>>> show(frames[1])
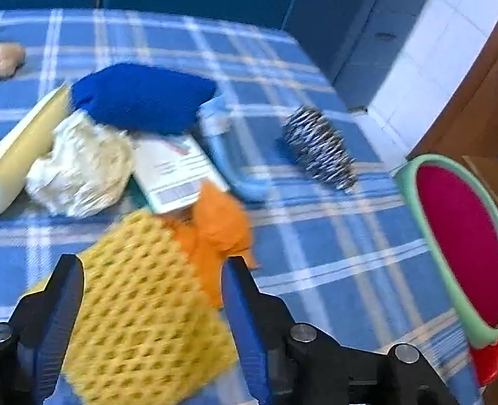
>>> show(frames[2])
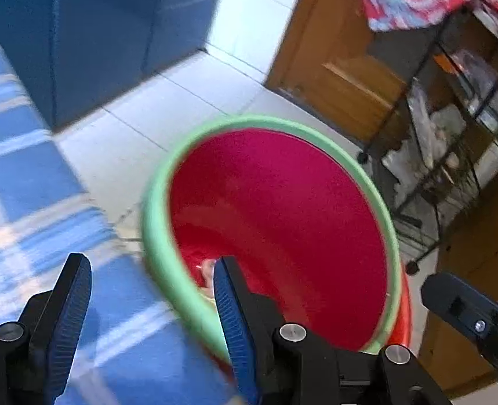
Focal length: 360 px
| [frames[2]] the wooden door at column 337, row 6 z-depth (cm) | 106.3 |
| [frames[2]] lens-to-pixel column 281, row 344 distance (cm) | 8.1 |
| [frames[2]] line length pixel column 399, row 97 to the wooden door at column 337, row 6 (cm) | 36.9 |
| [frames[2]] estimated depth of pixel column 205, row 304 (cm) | 20.5 |
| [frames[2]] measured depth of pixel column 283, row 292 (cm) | 46.9 |
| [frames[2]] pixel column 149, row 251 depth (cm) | 22.1 |
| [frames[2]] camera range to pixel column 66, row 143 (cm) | 88.3 |
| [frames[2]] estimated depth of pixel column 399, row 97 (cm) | 112.1 |
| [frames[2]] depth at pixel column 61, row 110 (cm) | 83.0 |
